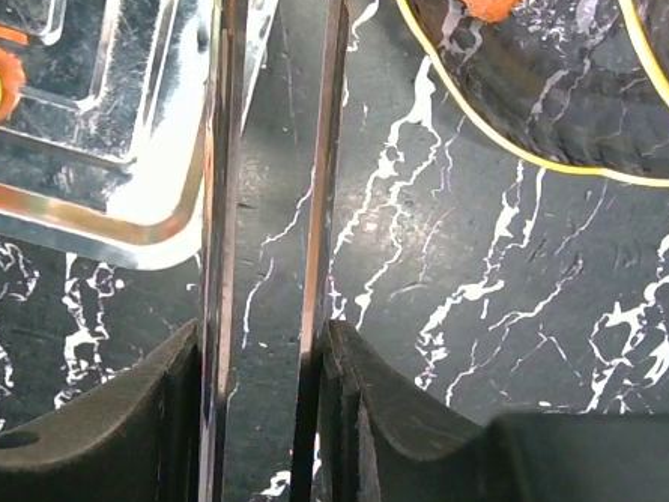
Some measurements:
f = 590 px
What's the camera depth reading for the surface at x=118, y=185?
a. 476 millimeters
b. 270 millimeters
b.
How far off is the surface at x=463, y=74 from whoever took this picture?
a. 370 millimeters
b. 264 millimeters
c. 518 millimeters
b.
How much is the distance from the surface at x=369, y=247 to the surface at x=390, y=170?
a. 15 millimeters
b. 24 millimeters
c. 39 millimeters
c.
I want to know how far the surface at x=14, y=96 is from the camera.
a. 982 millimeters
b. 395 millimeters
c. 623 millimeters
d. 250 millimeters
d.
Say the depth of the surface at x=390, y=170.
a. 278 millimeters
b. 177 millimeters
a.
